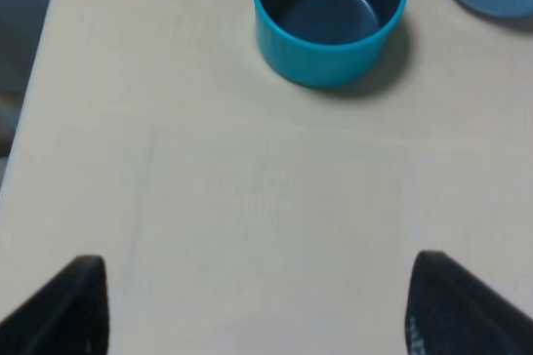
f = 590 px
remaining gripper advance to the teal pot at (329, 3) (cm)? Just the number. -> 39.4
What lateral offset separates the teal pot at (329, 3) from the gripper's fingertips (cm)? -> right by 7.4
